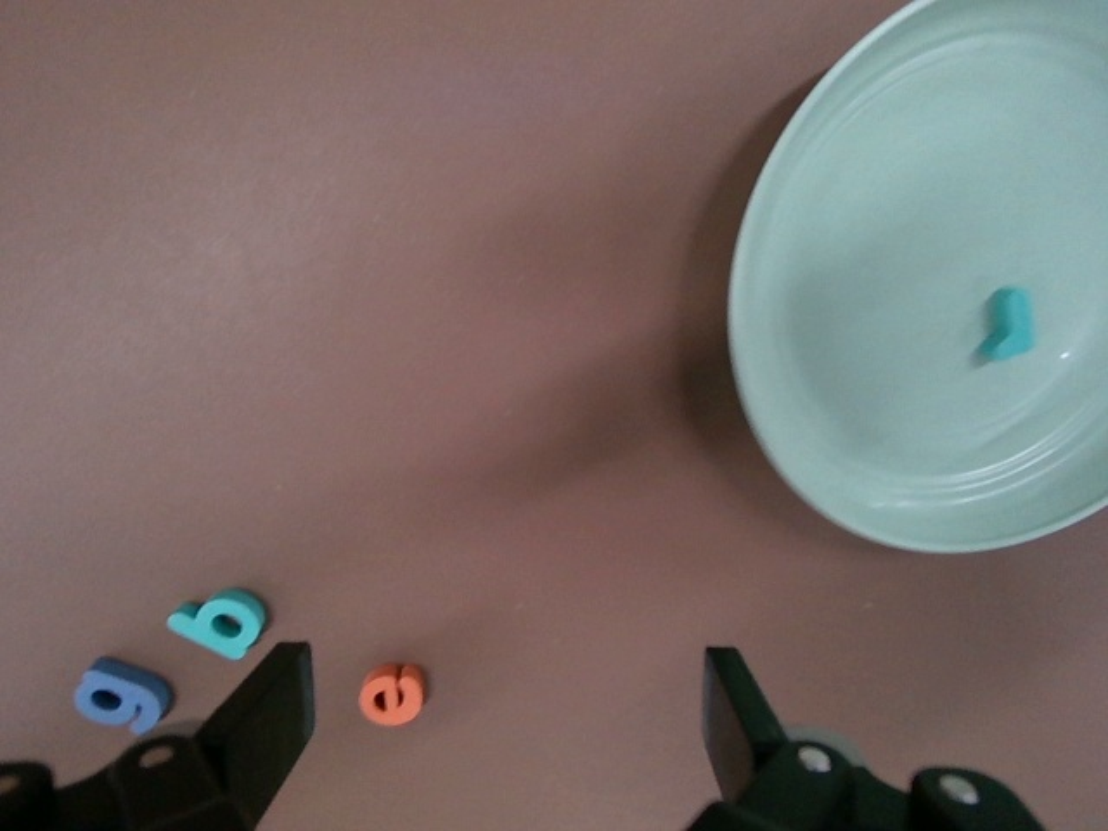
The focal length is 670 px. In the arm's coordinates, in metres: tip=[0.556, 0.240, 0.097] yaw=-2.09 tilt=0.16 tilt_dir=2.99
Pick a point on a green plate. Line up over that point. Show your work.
Green plate: at (932, 180)
Going straight down, the gripper lands at: (512, 502)
Offset right in the picture: about 0.153 m
Offset up in the picture: about 0.117 m
Picture right, in the arm's axes = (cos(yaw), sin(yaw)) = (cos(-2.09), sin(-2.09)) = (-0.496, -0.868)
Picture up, in the arm's axes = (-sin(yaw), cos(yaw)) = (0.868, -0.496)
Move = offset right * picture right + offset up * picture up = 0.153 * (-0.496, -0.868) + 0.117 * (0.868, -0.496) = (0.026, -0.191) m
Target = tip + move = (0.556, 0.240) + (0.026, -0.191) = (0.582, 0.049) m
Distance to move = sqrt(0.026^2 + (-0.191)^2) = 0.193 m
Lined up to begin with (within 0.02 m)? 0.193 >= 0.02, so no
